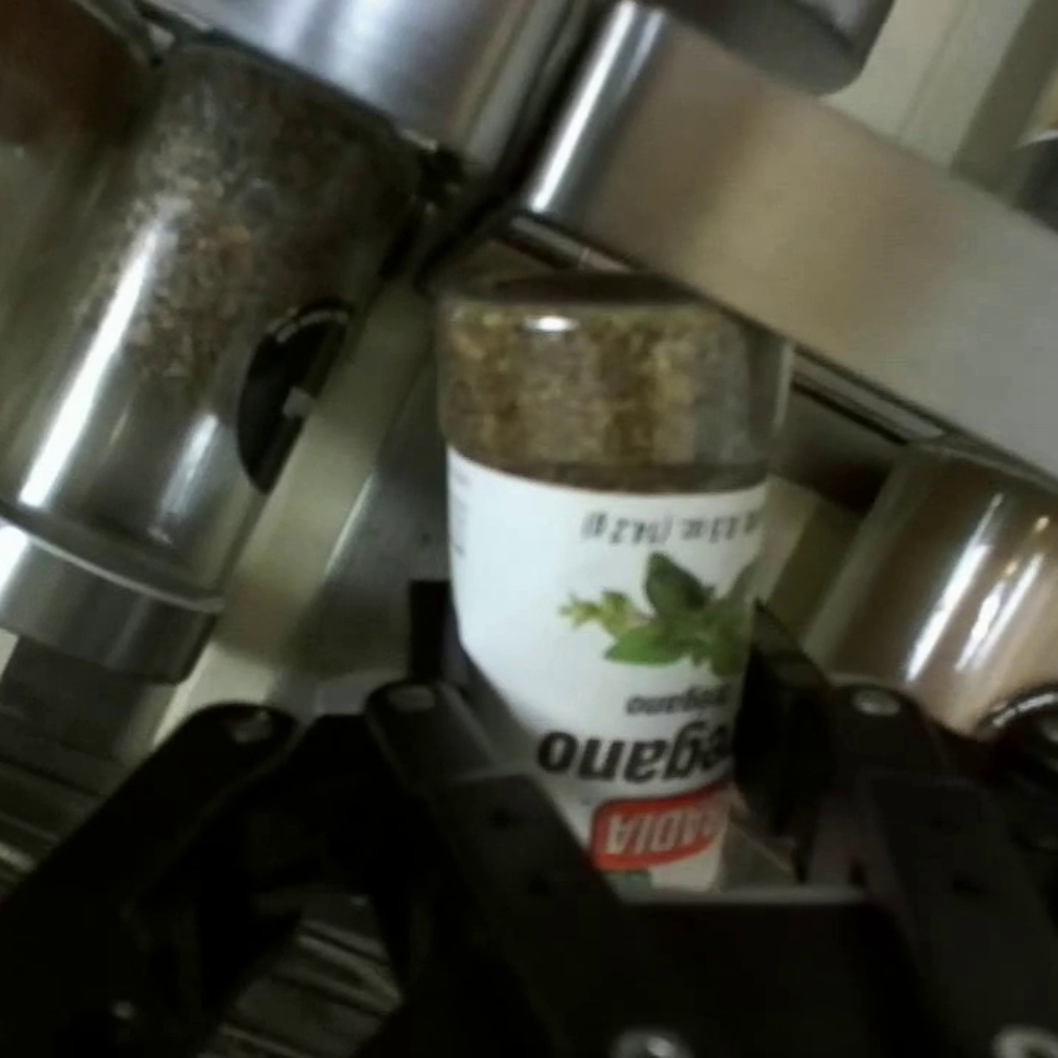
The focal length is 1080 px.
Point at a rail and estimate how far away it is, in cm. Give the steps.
Location: (967, 301)
Endpoints: (907, 403), (1001, 204)
Size in pixels = √((1001 − 907)² + (403 − 204)²) = 220 px
True size ≈ 2.4 cm
Depth = focal length × true size ÷ size in pixels = 1080 × 2.4 ÷ 220 = 11.8 cm
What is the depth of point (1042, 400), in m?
0.124
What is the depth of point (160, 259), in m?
0.151
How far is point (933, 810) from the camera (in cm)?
9.8
